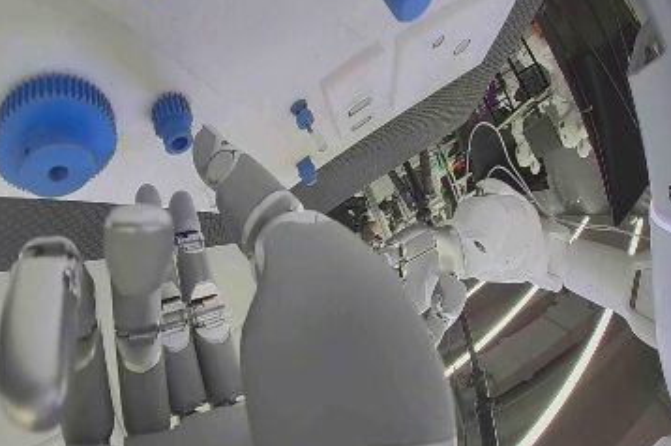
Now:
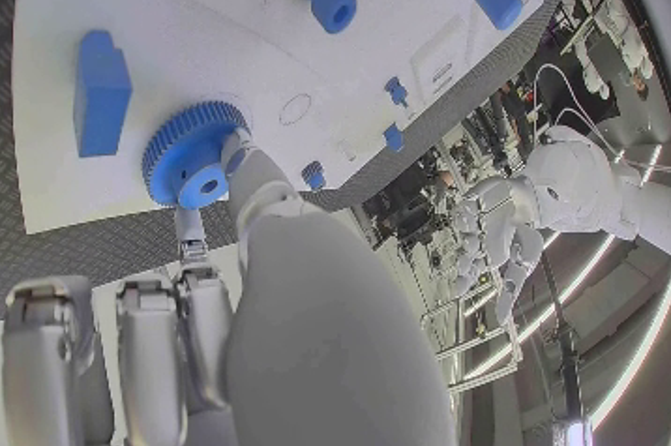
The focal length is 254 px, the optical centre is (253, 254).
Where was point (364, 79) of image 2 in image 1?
[261, 92]
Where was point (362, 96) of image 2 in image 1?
[260, 112]
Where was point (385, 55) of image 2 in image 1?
[285, 66]
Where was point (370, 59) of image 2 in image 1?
[265, 65]
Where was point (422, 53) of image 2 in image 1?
[335, 77]
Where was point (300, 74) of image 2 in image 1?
[170, 63]
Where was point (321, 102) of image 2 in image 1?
[205, 106]
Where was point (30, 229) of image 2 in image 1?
out of view
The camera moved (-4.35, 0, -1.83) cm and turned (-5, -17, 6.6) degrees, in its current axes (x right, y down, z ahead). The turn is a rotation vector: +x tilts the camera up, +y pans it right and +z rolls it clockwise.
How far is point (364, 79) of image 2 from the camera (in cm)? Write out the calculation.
In image 1: (261, 92)
Lens distortion: too large to triangulate
Estimated depth ≈ 16.1 cm
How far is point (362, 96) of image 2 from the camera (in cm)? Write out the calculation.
In image 1: (260, 112)
Lens distortion: too large to triangulate
Estimated depth ≈ 18.2 cm
